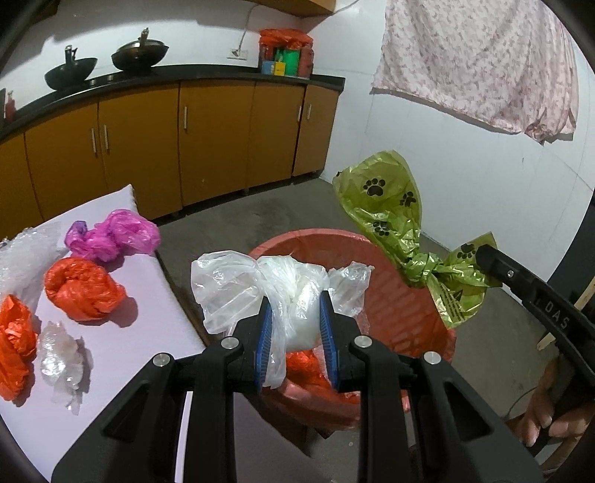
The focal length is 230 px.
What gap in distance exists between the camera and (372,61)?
3.592ft

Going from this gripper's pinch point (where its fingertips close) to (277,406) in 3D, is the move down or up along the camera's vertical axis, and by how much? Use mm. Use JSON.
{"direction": "down", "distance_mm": 97}

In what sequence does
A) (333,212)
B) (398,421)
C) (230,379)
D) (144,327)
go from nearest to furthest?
1. (398,421)
2. (230,379)
3. (144,327)
4. (333,212)

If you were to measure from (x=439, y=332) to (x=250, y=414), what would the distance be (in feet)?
0.76

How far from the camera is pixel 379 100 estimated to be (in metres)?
1.20

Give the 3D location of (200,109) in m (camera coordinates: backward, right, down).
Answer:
(-0.844, -0.439, -0.601)

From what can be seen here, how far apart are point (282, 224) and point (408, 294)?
3.065 feet

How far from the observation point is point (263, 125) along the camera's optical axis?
1.14 metres

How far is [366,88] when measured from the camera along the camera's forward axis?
1222 mm

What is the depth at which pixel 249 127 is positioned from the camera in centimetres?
109.0

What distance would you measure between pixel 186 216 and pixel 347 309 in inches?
46.50

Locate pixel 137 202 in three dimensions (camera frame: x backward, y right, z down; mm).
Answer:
(-863, -741, -182)

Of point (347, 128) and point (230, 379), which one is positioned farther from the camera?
point (347, 128)

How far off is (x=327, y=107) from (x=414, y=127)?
0.60 metres

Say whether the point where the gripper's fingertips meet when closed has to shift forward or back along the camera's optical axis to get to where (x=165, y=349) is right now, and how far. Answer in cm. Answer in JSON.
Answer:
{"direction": "forward", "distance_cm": 2.2}

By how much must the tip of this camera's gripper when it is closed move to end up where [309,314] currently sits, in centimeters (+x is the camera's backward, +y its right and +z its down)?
(1.1, 0.7, 0.5)

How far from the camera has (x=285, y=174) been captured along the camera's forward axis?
147.5 cm

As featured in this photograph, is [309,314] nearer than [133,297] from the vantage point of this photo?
Yes

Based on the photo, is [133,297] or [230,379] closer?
[230,379]

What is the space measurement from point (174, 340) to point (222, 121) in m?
1.08

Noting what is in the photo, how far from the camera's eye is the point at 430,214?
4.116ft

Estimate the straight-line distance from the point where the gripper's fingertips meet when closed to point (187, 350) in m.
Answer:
0.11

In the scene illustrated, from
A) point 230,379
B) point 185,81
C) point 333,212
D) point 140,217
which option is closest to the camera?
point 230,379

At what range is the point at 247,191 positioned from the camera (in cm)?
136.8

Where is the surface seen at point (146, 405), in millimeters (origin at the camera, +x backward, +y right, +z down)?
(-41, -43, 46)

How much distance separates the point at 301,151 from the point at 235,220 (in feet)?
2.19

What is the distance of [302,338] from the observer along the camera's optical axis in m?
0.12
